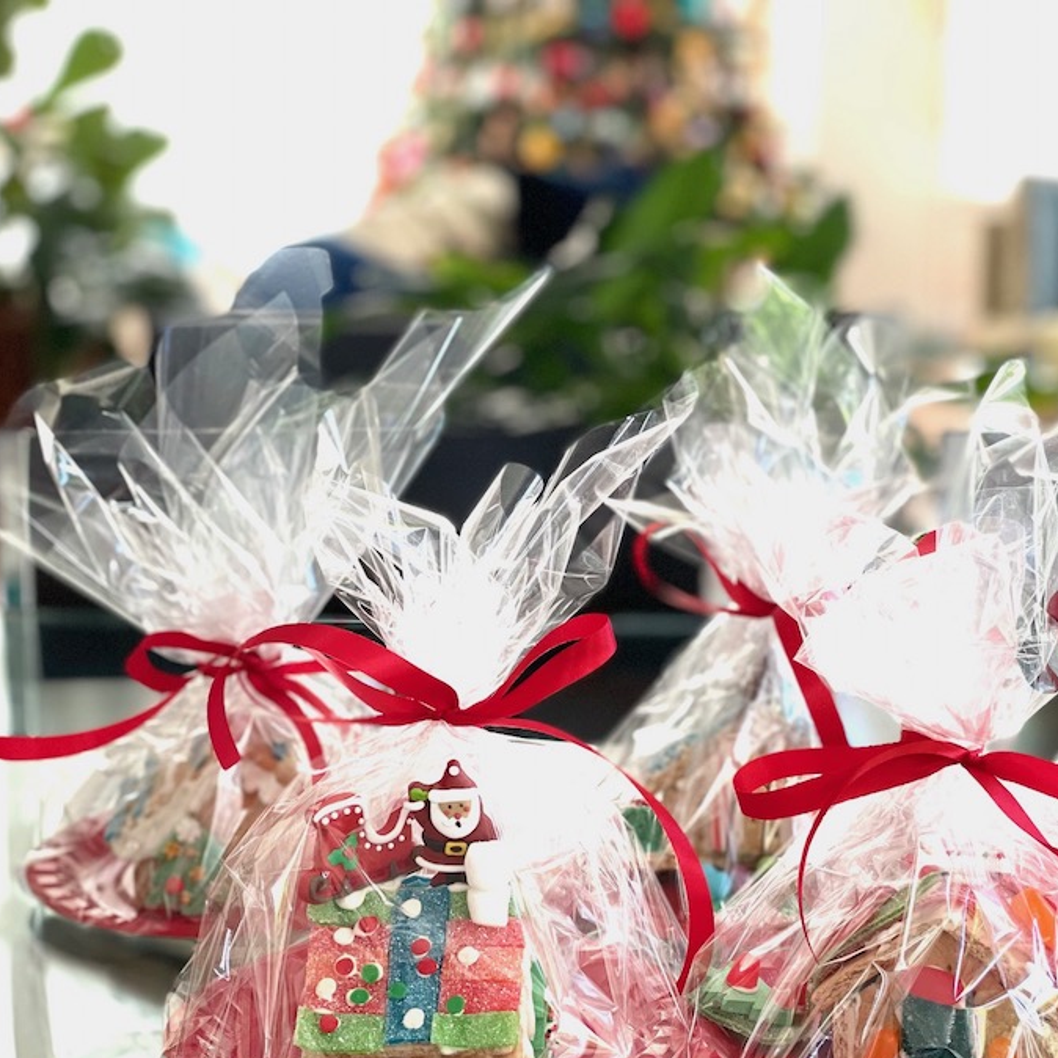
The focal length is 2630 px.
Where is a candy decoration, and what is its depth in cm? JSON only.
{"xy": [416, 958], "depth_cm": 101.0}
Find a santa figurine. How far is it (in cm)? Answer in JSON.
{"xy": [449, 823], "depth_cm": 102.3}
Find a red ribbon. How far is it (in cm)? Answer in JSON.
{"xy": [994, 782], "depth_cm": 103.2}
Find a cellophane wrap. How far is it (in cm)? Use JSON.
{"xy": [969, 911], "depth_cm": 102.0}
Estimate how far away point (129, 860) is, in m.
1.220
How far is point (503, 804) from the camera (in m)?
1.052
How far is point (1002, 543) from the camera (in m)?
1.041
